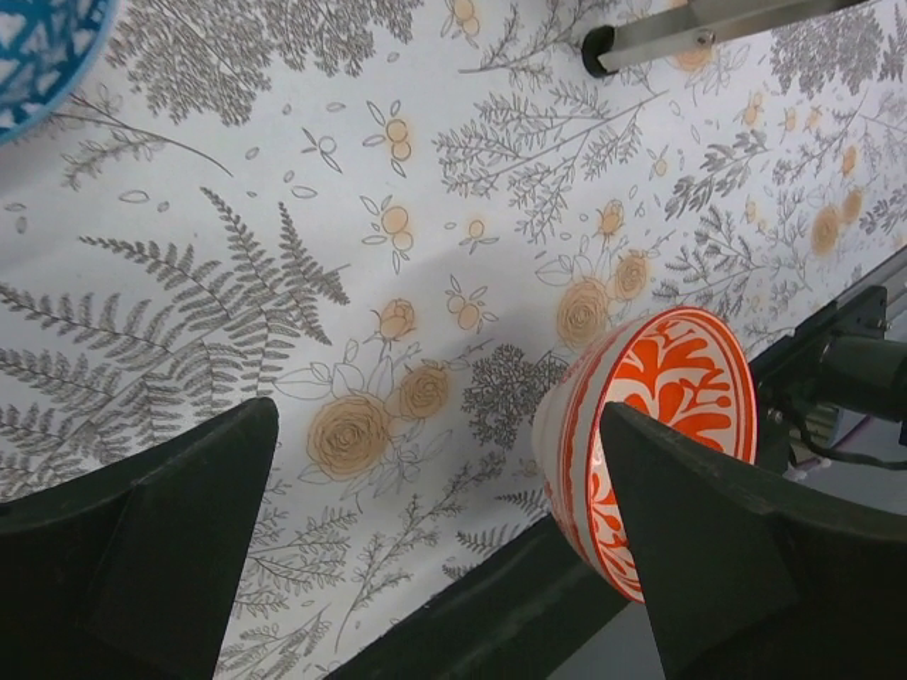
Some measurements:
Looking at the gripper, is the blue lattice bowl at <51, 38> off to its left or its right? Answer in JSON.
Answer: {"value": "left"}
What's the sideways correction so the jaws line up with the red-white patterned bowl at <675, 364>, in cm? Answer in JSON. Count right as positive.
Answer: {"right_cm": 10.3}
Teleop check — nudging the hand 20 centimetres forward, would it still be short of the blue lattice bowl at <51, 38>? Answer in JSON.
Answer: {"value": false}
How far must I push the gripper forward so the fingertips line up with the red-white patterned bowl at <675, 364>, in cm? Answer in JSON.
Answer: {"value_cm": 6.7}
